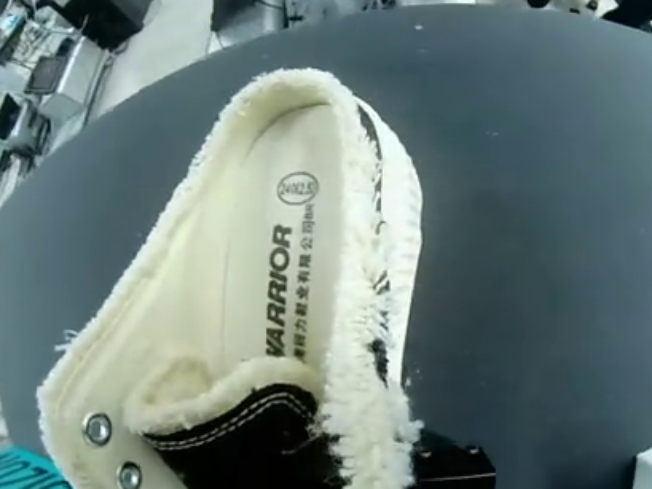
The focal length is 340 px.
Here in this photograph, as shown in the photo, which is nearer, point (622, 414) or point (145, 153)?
point (622, 414)

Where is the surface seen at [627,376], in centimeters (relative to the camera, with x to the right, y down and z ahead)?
(19.9, 8.0, 14.4)

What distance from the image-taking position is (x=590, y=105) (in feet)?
0.590

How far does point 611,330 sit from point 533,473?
0.360 ft

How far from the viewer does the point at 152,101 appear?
27.1cm

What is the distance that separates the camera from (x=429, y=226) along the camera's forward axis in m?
0.192

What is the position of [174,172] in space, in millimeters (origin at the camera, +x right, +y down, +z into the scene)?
(-120, -60, 244)

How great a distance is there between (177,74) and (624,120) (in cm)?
38.1

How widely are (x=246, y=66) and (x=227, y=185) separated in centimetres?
18.4

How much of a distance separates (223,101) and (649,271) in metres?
0.340

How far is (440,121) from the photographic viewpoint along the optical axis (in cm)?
20.2

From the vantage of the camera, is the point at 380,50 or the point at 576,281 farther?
the point at 380,50

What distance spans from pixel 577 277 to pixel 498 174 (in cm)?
8.3

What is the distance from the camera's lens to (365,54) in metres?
0.224

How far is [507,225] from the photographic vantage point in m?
0.182

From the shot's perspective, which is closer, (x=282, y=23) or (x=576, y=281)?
(x=576, y=281)

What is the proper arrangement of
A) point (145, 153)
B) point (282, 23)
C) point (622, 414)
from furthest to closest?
point (282, 23), point (145, 153), point (622, 414)

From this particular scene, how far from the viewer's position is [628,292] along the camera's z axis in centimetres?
15.4

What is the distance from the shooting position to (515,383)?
165 mm

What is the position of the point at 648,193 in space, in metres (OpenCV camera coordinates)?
(0.227, -0.051, 0.159)

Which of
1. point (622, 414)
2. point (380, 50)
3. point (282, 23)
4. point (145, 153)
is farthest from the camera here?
point (282, 23)

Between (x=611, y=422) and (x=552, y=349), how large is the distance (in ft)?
0.259

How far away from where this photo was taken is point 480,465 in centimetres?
6.8
